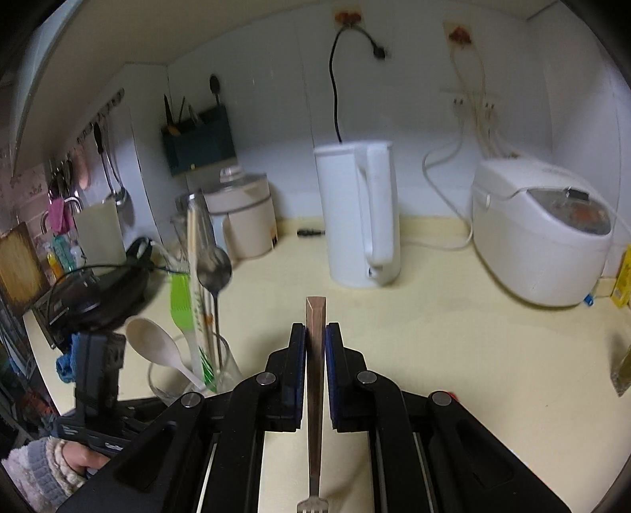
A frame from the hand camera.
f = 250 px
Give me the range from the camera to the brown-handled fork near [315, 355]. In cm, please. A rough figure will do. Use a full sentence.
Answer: Along the camera's viewing axis, the brown-handled fork near [315, 355] is 11 cm out.
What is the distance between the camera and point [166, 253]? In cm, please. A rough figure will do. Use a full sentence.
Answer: Along the camera's viewing axis, point [166, 253] is 53 cm out.
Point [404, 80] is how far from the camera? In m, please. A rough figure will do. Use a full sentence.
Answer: The estimated depth of point [404, 80] from the camera is 0.44 m.
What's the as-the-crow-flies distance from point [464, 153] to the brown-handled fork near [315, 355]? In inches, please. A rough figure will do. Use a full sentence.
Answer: The Euclidean distance from point [464, 153] to the brown-handled fork near [315, 355] measures 23 in.
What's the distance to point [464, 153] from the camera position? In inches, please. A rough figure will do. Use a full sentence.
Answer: The camera sees point [464, 153] at a depth of 19 in.
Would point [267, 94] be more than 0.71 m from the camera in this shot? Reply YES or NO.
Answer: NO
